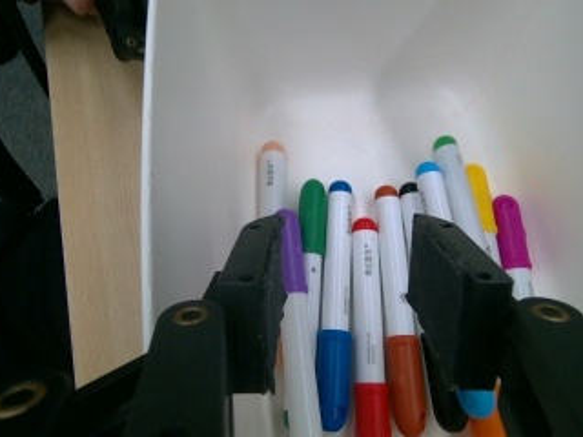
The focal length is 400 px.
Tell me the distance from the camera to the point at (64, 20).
~0.319 meters
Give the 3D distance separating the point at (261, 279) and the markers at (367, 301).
~0.142 meters
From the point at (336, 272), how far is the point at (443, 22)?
~0.160 meters
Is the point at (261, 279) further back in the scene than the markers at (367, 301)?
no
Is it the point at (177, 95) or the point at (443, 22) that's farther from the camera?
the point at (443, 22)
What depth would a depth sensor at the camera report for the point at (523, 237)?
~0.218 meters
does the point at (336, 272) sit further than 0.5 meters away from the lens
no
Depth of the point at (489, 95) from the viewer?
~0.248 meters
